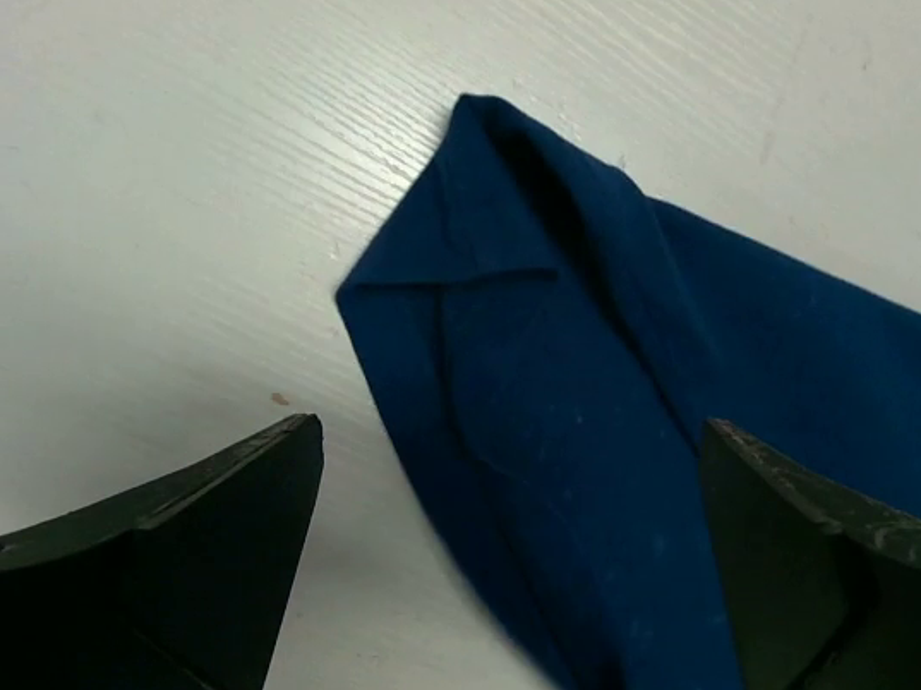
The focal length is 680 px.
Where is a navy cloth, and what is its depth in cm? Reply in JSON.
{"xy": [553, 325], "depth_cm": 25.3}
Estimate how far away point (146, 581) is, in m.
0.08
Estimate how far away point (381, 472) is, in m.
0.24
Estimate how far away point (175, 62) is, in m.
0.21
